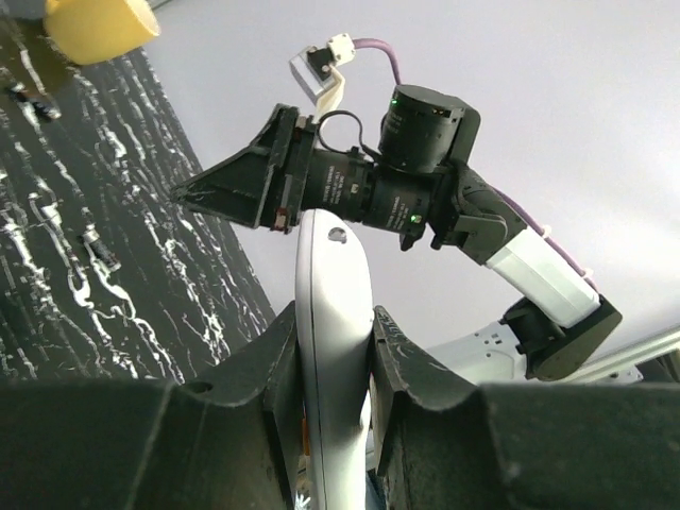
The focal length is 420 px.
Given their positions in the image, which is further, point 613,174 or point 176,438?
point 613,174

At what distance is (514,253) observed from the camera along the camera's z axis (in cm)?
40.2

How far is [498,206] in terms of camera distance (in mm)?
360

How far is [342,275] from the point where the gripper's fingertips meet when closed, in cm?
4.9

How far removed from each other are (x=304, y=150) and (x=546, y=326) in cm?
37.0

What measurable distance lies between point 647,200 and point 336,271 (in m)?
0.892

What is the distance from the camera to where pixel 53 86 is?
43.3 centimetres

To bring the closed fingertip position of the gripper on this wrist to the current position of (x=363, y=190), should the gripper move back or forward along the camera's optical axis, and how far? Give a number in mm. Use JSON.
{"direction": "forward", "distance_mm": 195}

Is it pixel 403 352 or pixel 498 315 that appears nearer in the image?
pixel 403 352

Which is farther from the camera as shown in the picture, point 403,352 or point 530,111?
point 530,111

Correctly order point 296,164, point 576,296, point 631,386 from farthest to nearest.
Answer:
1. point 576,296
2. point 296,164
3. point 631,386

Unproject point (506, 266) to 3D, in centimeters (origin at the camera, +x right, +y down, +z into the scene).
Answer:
(16.4, 0.7, 41.1)

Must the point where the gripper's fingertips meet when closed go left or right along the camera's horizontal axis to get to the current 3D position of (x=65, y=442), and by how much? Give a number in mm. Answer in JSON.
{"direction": "left", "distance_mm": 19}

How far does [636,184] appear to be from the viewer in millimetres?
770

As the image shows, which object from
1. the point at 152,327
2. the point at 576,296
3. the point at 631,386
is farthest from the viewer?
the point at 576,296

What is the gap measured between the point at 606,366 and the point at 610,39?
0.613 m

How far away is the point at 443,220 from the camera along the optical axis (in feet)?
1.170

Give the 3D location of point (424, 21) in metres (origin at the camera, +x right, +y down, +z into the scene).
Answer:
(0.154, -0.441, 0.764)

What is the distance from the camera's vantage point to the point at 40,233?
330mm

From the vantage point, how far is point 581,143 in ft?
2.517

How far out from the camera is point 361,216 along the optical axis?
353 millimetres

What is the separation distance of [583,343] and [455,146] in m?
0.312

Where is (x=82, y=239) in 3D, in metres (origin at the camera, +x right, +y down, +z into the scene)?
(-0.234, -0.017, 0.371)

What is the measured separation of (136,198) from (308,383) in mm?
467

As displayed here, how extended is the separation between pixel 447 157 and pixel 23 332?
337 millimetres

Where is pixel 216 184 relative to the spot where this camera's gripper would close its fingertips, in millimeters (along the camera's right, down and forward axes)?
(-99, -79, 184)

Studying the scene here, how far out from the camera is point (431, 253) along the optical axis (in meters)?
0.813
